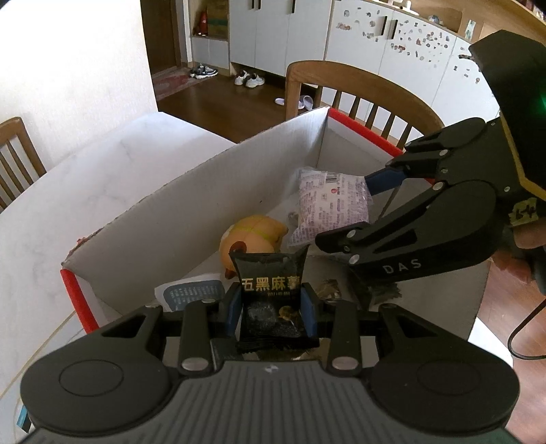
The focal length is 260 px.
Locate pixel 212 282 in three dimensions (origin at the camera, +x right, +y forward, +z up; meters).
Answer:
(-0.041, 0.183, -0.036)

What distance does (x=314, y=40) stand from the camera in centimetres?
135.4

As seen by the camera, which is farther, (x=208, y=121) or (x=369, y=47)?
(x=208, y=121)

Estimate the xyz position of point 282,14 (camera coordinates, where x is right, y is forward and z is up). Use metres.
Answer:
(0.104, 1.312, 1.560)

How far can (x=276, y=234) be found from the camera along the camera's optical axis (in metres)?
0.212

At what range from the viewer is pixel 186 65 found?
2201mm

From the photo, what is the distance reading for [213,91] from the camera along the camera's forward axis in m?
1.902

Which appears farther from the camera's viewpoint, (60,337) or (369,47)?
(369,47)

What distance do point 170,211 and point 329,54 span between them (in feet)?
5.782

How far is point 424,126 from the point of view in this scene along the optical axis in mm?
474

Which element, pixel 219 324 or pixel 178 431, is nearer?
pixel 178 431

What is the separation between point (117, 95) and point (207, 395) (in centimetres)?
109.1

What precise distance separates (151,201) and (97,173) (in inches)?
9.90

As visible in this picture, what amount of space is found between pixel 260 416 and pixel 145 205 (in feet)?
0.464

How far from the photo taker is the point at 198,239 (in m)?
0.208

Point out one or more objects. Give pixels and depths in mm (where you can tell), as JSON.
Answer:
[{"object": "dark blue panel", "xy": [191, 294]}, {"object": "white marble-look bench", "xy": [85, 178], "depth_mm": 307}]

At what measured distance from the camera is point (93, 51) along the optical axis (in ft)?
1.847

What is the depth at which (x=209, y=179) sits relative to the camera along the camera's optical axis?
0.589 ft
